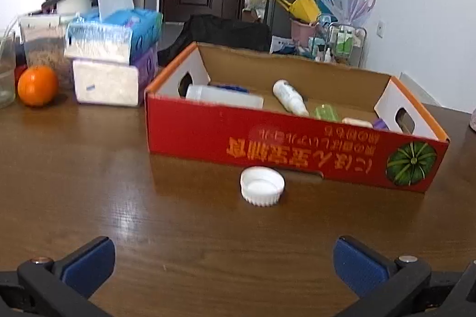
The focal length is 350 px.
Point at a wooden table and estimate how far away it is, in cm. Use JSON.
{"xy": [43, 178], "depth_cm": 31.4}
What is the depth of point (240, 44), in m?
1.667
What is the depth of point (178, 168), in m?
0.353
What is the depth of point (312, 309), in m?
0.221
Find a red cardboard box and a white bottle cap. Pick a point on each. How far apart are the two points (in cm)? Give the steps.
Red cardboard box: at (291, 142), depth ~ 33.9 cm
White bottle cap: at (262, 186), depth ~ 31.7 cm
Gap across the image ~ 5.2 cm
Depth gap = 33.9 - 31.7 = 2.2 cm
Distance = sqrt(gap across the image**2 + depth gap**2) = sqrt(5.2**2 + 2.2**2) = 5.6 cm
